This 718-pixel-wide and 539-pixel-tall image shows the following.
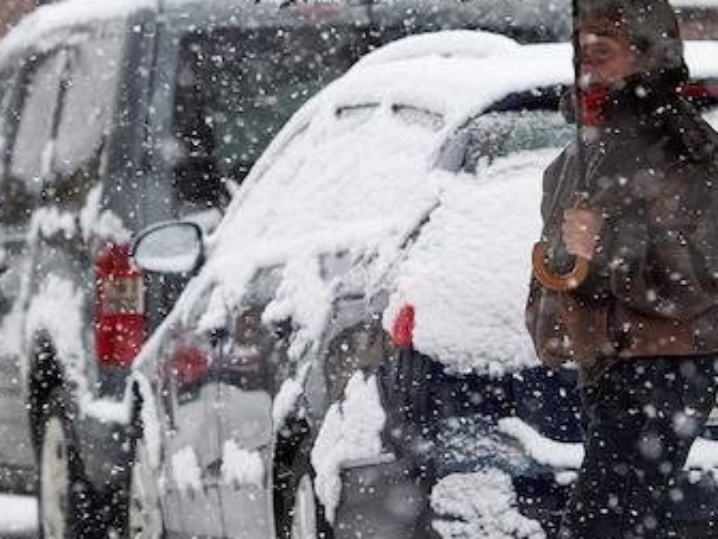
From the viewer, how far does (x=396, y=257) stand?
8.36 metres

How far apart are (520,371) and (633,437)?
2.49ft

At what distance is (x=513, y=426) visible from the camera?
26.6ft

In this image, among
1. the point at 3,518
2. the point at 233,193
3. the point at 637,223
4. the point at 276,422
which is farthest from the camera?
the point at 3,518

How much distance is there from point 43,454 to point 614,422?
5270 mm

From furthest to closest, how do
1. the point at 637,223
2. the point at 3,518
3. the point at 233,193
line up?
the point at 3,518
the point at 233,193
the point at 637,223

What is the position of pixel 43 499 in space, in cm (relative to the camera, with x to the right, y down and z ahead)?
(-106, 77, 1251)

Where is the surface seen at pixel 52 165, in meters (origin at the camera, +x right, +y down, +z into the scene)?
(-1.03, -0.35, 12.56)

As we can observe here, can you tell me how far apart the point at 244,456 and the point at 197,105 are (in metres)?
2.53

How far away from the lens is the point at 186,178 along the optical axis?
11644mm

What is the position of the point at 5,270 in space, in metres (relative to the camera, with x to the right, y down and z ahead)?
(-1.23, 0.00, 12.94)

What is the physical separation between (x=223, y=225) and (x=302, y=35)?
1.52 m

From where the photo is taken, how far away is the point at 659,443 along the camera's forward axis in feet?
24.2

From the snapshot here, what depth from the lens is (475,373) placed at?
810 cm

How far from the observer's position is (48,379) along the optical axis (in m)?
12.3

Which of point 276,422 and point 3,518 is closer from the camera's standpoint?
point 276,422

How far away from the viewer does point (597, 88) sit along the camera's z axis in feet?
24.4

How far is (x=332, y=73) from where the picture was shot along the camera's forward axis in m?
11.8

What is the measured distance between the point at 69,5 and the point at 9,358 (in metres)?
1.23

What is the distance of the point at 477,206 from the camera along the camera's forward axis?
8234 mm

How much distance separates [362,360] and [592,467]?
1.10m

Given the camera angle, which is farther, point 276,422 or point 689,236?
point 276,422
